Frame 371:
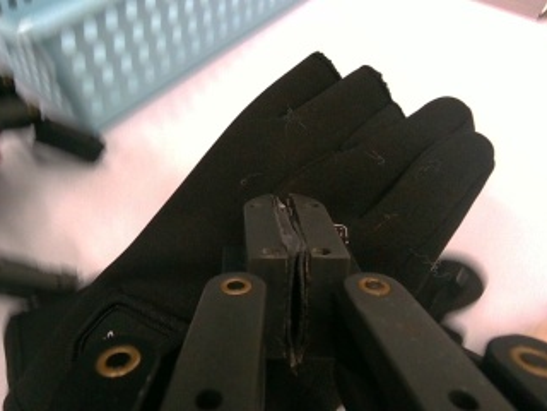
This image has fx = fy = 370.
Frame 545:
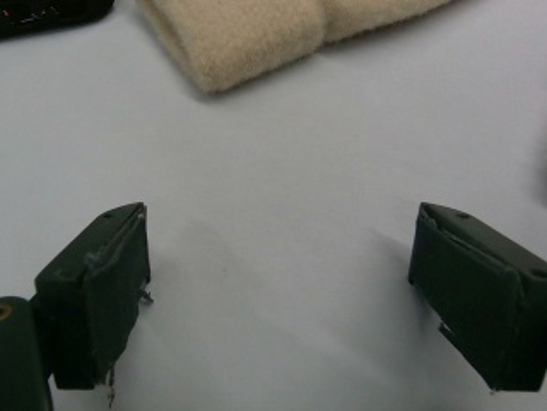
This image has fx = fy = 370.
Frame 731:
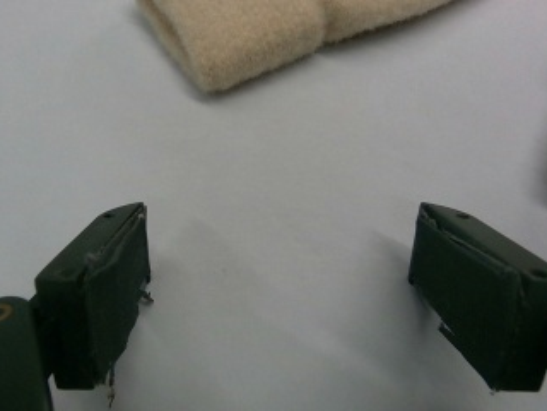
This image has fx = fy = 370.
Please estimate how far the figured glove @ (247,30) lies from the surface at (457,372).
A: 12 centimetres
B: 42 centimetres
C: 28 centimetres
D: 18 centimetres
A
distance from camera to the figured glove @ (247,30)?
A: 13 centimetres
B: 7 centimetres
A
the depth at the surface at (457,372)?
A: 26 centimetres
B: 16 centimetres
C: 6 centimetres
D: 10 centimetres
D
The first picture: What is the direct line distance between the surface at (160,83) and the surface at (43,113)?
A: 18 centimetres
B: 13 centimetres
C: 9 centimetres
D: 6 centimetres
C
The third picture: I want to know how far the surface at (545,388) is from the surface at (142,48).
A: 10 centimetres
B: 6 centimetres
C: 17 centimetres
C
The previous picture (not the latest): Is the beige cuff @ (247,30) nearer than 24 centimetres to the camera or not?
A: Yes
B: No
A
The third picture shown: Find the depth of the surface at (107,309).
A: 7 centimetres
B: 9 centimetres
A
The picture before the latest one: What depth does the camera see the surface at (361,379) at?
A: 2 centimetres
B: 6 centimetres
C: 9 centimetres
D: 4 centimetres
C
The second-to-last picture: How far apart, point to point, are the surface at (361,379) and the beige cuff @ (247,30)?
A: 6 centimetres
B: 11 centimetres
B
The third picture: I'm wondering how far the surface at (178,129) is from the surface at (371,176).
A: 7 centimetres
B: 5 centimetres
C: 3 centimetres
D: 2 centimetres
A
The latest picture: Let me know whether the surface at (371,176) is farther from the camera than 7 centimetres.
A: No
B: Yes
B
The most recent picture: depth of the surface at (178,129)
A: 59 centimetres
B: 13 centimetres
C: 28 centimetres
B
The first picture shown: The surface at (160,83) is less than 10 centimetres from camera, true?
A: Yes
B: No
B
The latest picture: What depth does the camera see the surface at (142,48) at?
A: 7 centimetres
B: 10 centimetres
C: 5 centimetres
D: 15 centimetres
D
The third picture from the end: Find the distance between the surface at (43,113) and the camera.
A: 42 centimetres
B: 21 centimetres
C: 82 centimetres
B
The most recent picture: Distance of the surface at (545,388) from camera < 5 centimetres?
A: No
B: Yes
A
